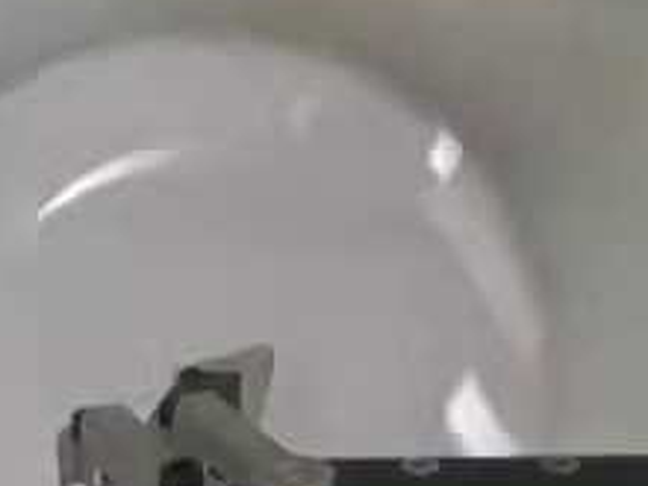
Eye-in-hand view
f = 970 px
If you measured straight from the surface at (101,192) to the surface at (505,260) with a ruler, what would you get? About 187 mm.
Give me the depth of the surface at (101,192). About 435 mm.
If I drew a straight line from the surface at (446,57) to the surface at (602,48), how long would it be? About 86 mm.
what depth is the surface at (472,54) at About 471 mm.
